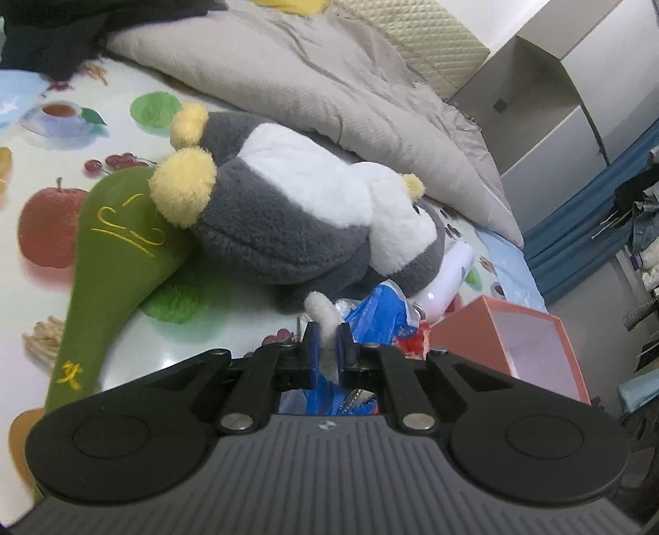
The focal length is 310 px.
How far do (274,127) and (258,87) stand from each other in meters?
0.189

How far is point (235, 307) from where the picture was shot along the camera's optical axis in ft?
0.835

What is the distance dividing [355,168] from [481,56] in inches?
73.11

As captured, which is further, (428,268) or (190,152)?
(428,268)

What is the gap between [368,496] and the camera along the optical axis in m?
0.039

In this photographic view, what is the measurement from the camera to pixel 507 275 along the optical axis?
0.679m

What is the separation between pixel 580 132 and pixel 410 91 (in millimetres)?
1475

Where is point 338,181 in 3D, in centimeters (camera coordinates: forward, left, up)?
(25.4, -0.8, 6.4)

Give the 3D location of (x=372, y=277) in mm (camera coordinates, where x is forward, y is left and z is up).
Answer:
(303, -43, -19)

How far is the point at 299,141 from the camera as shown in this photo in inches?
9.93

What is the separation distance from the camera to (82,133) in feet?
0.770

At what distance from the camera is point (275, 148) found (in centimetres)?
23.8

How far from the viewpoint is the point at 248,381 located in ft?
0.254

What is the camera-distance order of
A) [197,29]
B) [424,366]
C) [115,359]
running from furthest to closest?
[197,29], [115,359], [424,366]

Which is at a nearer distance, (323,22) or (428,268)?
(428,268)

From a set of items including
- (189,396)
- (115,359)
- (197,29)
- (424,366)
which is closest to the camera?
(189,396)

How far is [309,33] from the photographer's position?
69.1 centimetres

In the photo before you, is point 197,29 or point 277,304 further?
point 197,29

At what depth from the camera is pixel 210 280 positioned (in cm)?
25.3

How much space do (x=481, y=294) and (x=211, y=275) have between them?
0.480 metres

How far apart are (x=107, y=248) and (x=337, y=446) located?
7.60 inches

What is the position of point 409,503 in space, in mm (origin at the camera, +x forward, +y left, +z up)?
(37, -13, -40)

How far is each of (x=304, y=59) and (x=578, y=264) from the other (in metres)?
2.261
